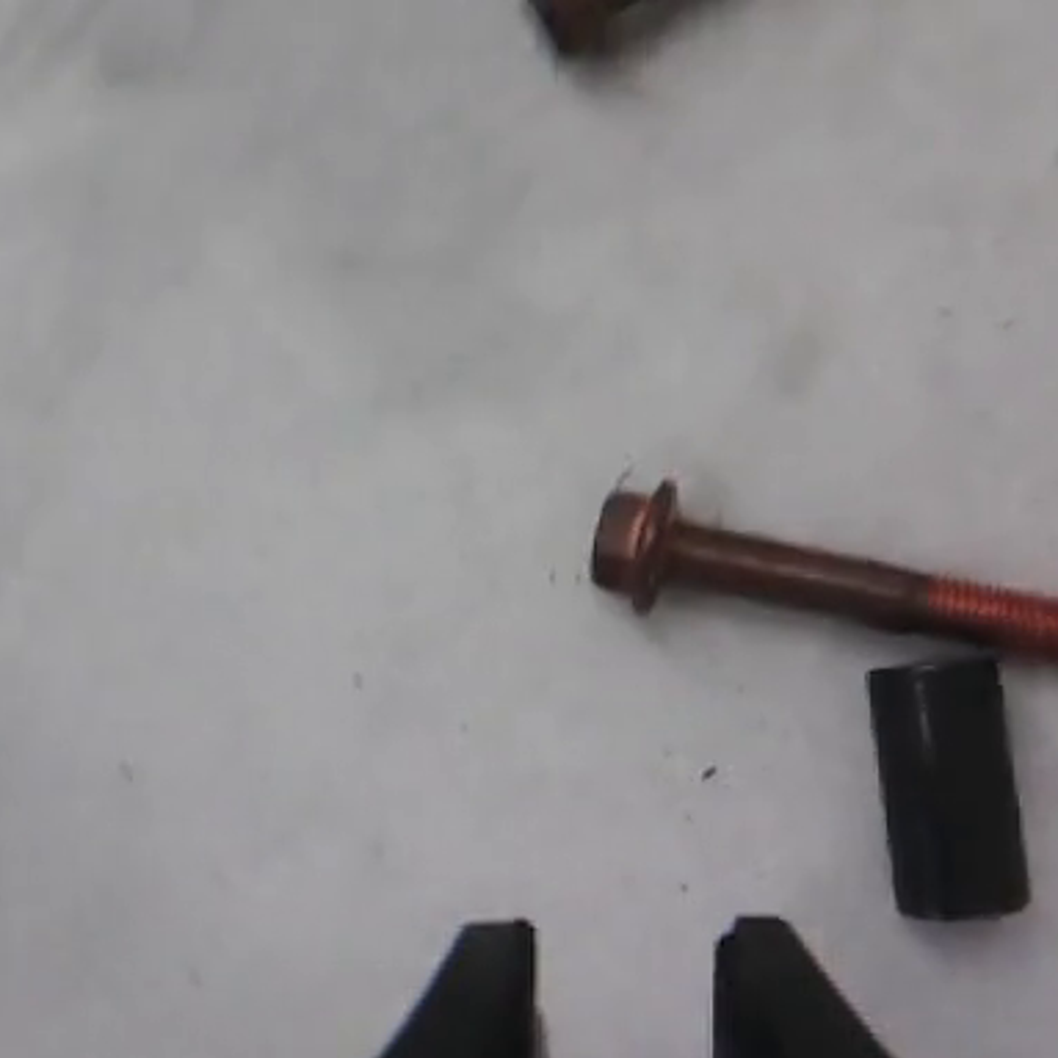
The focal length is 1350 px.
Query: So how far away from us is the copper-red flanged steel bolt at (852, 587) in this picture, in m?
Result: 0.19
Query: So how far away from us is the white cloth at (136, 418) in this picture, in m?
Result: 0.22
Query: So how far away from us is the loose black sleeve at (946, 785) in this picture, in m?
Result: 0.18
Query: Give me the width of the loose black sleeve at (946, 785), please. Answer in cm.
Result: 2
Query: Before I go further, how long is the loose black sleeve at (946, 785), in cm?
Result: 3
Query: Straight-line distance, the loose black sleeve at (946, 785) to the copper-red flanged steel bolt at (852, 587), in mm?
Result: 30
